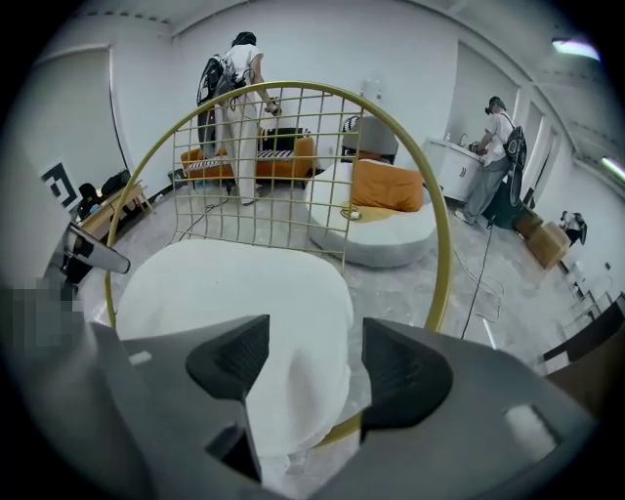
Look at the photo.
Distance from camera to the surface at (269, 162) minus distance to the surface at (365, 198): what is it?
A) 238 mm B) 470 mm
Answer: B
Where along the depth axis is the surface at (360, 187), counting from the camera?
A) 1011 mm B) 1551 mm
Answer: A
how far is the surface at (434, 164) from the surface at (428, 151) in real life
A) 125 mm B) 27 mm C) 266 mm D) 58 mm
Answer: C
